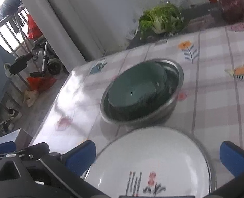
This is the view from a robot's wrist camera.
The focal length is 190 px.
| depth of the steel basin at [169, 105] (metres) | 0.293 |
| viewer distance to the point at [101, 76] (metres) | 0.581 |
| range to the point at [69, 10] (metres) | 1.619 |
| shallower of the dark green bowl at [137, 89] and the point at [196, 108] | point at [196, 108] |
